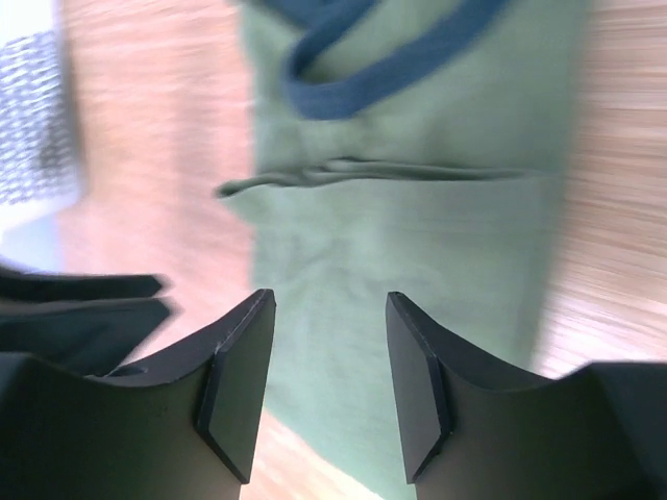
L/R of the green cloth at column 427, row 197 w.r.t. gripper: Right.
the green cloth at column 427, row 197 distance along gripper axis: 70 mm.
